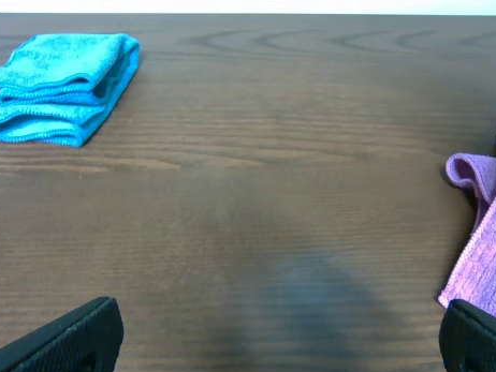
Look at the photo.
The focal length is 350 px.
the cloth at (62, 79) lateral offset from jaws:
Left: 194 millimetres
fingertip plane to the cloth at (62, 79):
251 millimetres
